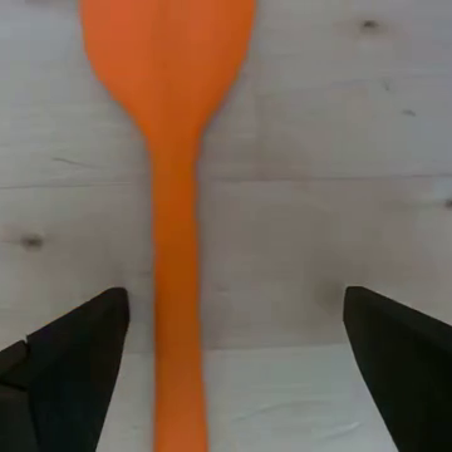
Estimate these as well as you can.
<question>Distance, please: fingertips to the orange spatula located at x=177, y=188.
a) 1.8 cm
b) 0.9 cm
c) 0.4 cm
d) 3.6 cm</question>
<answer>d) 3.6 cm</answer>
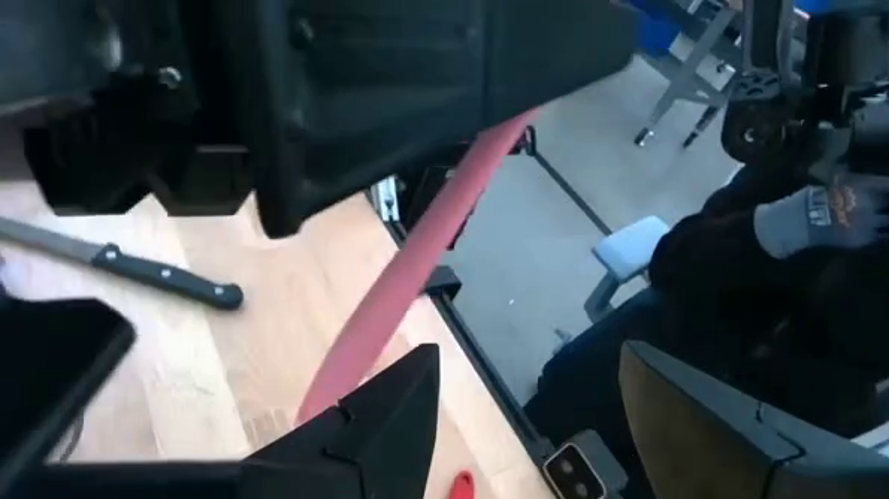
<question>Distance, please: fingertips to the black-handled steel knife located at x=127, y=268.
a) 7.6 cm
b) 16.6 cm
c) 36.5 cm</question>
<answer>c) 36.5 cm</answer>
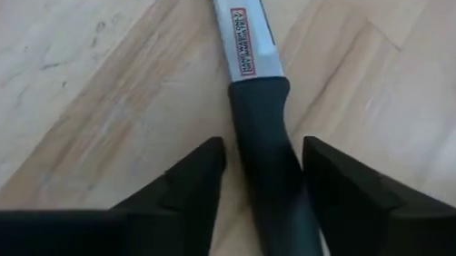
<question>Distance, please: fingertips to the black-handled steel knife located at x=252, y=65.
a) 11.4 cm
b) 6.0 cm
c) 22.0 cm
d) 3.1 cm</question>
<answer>d) 3.1 cm</answer>
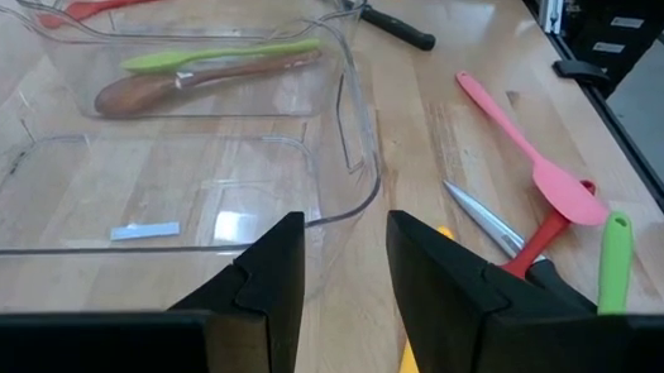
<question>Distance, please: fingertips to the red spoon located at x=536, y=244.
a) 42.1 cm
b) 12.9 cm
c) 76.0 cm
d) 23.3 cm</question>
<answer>d) 23.3 cm</answer>
